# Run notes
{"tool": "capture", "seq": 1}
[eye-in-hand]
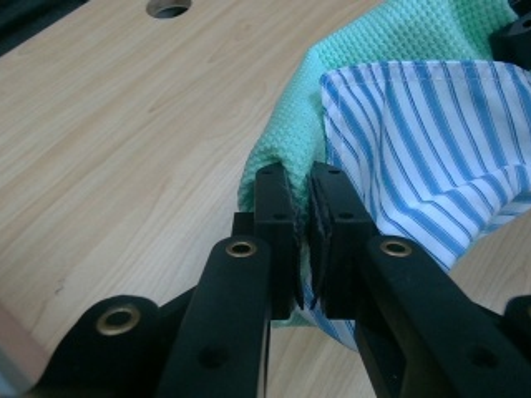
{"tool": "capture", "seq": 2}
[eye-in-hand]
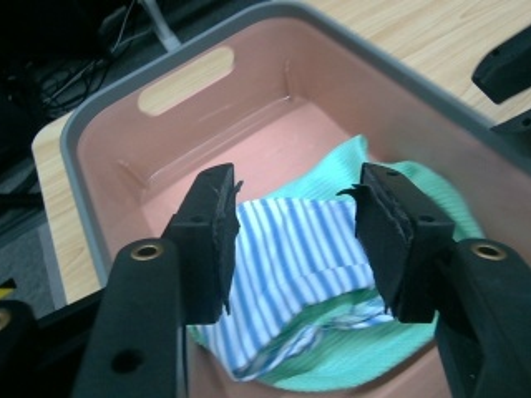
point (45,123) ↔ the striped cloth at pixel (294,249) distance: 157.2 cm
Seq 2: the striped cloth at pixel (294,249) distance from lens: 21.9 cm
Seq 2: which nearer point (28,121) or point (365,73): Point (365,73)
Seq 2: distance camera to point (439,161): 20.9 cm
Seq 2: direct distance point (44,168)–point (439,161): 36.2 cm
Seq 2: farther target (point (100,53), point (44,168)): Point (100,53)
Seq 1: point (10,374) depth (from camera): 14.0 cm
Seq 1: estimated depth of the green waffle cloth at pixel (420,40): 12.7 cm
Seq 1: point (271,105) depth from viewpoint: 30.6 cm
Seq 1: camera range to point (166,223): 25.6 cm
